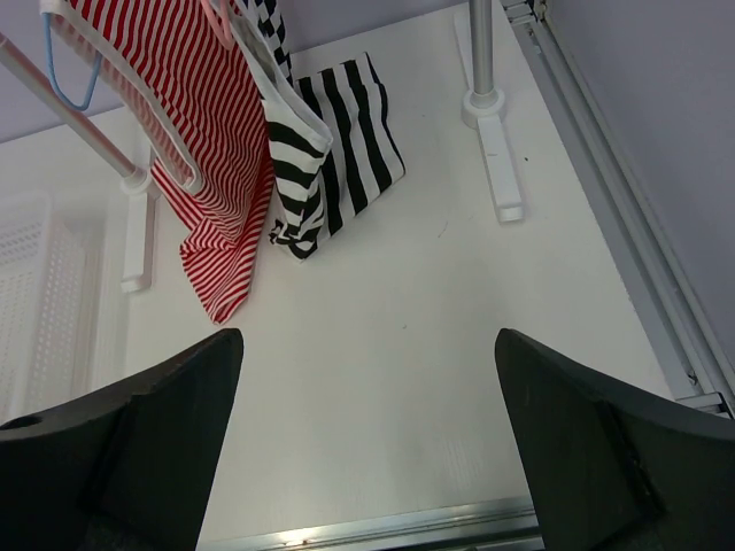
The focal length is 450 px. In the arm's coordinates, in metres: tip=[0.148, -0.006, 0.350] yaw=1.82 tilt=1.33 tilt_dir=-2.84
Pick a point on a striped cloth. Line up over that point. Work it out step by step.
Striped cloth: at (190, 91)
Spot straight below the gripper: (447, 445)
Gap right in the picture ≈ -0.208 m
Gap up in the picture ≈ 0.312 m
Picture right, in the arm's axes = (cos(yaw), sin(yaw)) = (cos(1.82), sin(1.82)) = (-0.247, 0.969)
Picture up, in the arm's axes = (-sin(yaw), cos(yaw)) = (-0.969, -0.247)
Move = gap right * picture right + gap up * picture up = -0.208 * (-0.247, 0.969) + 0.312 * (-0.969, -0.247) = (-0.251, -0.279) m
Target = tip + move = (0.148, -0.006) + (-0.251, -0.279) = (-0.103, -0.285) m
Length of the move = sqrt((-0.251)^2 + (-0.279)^2) = 0.375 m
Lined up before moving (within 0.02 m)? 0.375 >= 0.02, so no
